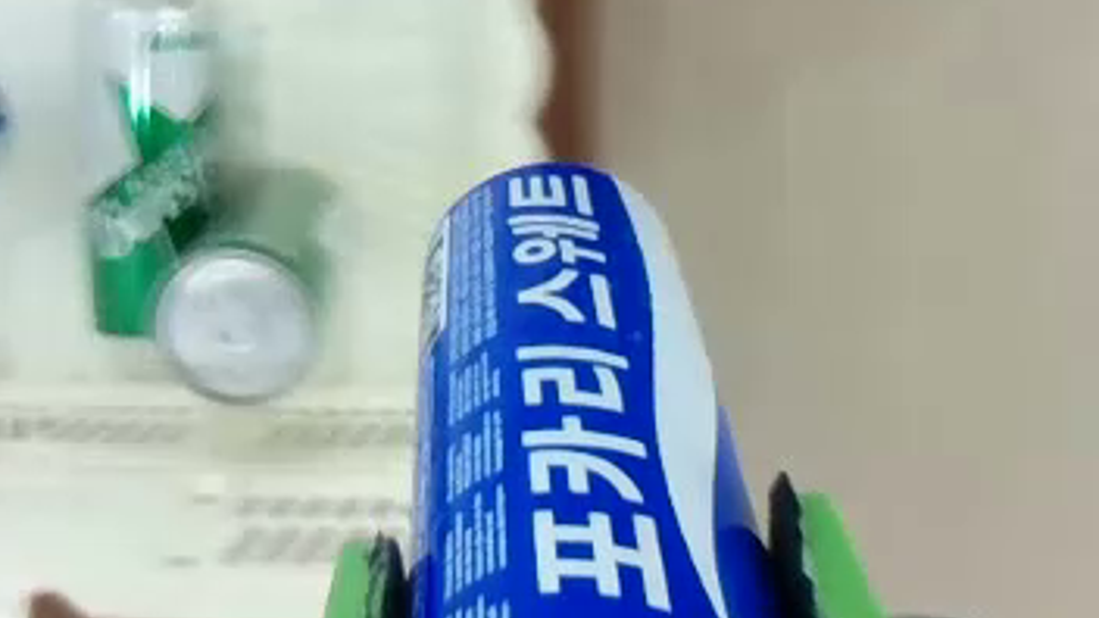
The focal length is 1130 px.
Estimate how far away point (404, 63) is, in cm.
44.7
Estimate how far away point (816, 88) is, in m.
0.458
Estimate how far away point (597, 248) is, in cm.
16.6
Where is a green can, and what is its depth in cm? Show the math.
Location: (241, 301)
Edges: (171, 281), (327, 288)
Size in pixels = sqrt((327 - 171)^2 + (288 - 281)^2) = 156 px
True size ≈ 4.8 cm
Distance from the camera = focal length * true size / size in pixels = 1130 * 4.8 / 156 = 34.8 cm
